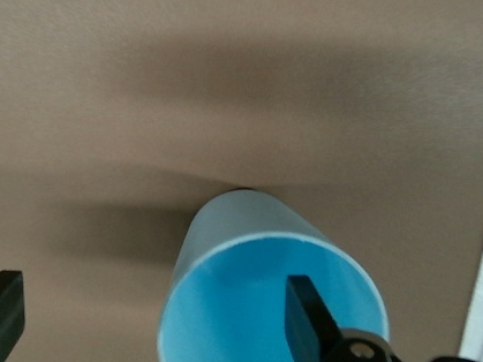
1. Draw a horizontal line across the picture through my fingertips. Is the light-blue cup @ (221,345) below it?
Yep
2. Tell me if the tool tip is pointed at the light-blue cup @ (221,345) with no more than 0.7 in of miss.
Nope
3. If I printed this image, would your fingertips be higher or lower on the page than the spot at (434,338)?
Higher
